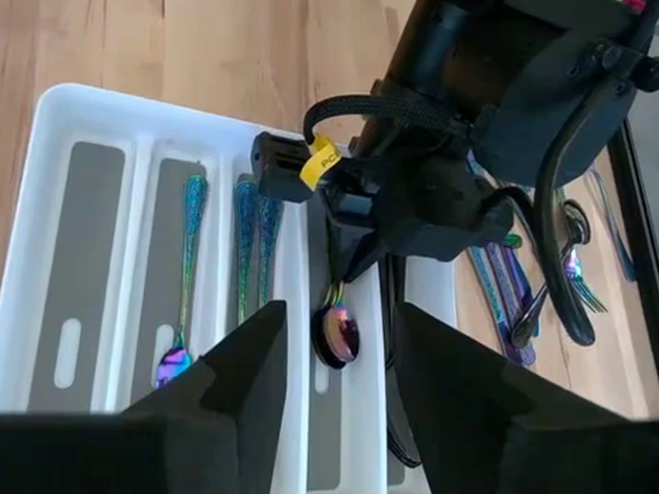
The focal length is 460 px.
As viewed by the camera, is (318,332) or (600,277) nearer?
(318,332)

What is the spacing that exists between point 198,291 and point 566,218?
407mm

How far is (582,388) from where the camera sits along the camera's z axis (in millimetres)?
480

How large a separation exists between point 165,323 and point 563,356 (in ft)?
1.285

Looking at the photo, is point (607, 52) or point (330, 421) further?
point (330, 421)

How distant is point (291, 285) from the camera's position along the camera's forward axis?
13.55 inches

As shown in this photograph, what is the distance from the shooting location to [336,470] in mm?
339

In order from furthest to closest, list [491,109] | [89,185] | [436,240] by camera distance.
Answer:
1. [89,185]
2. [436,240]
3. [491,109]

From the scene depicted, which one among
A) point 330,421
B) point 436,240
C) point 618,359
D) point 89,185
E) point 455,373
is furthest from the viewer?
point 618,359

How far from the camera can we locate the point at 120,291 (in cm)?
29.9

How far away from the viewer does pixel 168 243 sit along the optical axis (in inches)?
12.59

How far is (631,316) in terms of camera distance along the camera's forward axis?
0.540 metres

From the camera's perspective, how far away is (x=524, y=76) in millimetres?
220

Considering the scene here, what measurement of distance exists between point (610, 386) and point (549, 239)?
36.6 centimetres

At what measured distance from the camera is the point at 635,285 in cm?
55.5

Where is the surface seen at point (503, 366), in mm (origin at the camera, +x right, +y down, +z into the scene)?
(27, 19, 75)

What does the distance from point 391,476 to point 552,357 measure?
0.715ft

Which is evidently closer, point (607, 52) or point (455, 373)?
point (455, 373)

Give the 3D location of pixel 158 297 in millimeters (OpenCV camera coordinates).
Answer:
(-118, 34, 309)

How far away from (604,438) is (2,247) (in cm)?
32.8

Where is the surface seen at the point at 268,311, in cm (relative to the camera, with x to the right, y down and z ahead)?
(-1.3, 1.3, 9.6)

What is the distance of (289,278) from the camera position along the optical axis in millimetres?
347

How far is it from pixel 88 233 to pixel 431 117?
23.1 cm
